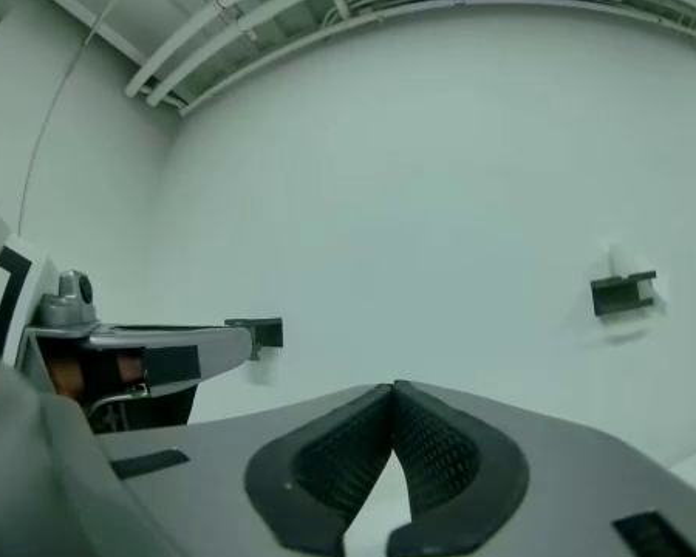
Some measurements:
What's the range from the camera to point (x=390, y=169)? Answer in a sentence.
The z-distance from the camera to point (x=390, y=169) is 724 mm.
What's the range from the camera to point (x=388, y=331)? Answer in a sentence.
The z-distance from the camera to point (x=388, y=331) is 666 mm.
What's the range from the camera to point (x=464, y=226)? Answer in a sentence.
The z-distance from the camera to point (x=464, y=226) is 605 mm.
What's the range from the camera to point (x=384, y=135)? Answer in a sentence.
The z-distance from the camera to point (x=384, y=135) is 751 mm.
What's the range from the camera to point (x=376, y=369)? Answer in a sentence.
The z-distance from the camera to point (x=376, y=369) is 669 mm.
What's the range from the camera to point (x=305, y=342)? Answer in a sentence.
The z-distance from the camera to point (x=305, y=342) is 779 mm.
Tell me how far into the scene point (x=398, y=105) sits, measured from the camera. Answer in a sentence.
The range from the camera to point (x=398, y=105) is 743 mm.
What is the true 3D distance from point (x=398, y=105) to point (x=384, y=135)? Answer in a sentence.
Taking depth into account, point (x=398, y=105) and point (x=384, y=135) are 148 mm apart.
